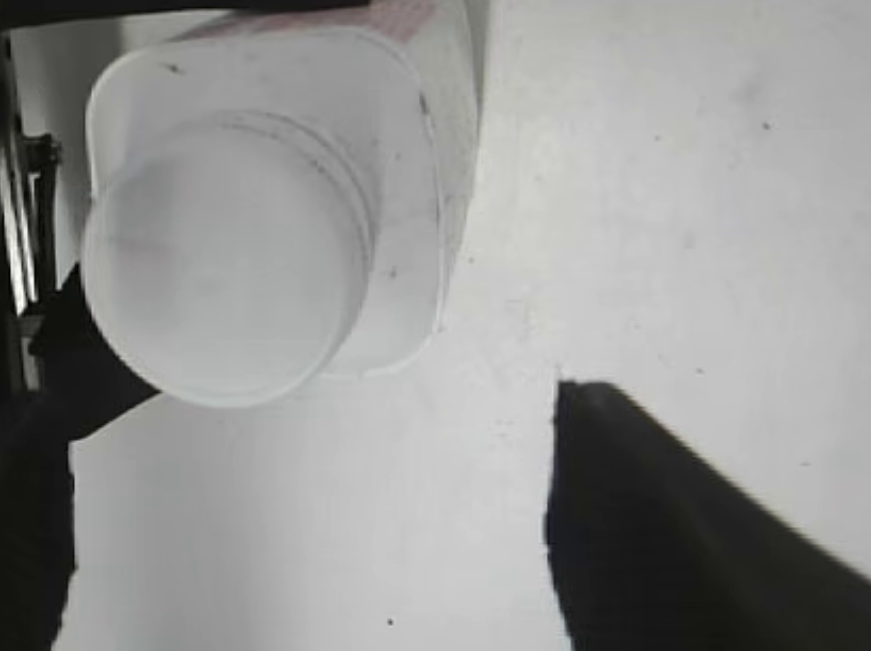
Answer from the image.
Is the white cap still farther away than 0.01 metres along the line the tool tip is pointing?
yep
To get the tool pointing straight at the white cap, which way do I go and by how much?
left 0.010 metres, up 0.020 metres
